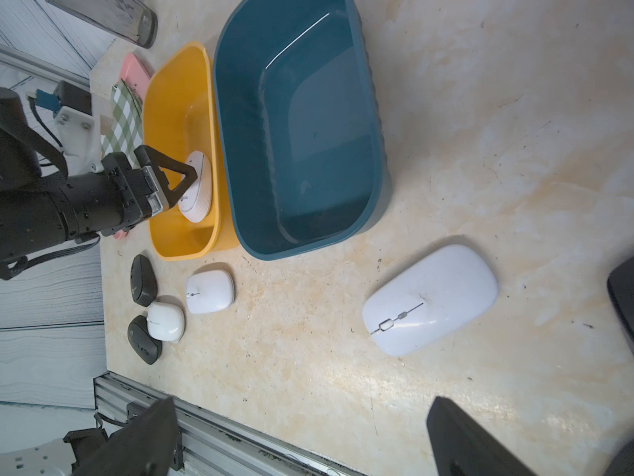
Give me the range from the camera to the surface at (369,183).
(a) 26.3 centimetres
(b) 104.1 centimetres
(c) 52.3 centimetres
a
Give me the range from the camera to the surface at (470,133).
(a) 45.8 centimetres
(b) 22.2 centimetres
b
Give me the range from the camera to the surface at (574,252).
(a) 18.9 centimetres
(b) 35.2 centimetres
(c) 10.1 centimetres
a
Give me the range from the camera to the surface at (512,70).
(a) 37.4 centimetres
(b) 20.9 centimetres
b
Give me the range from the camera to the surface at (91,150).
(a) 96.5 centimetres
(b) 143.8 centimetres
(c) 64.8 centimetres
c
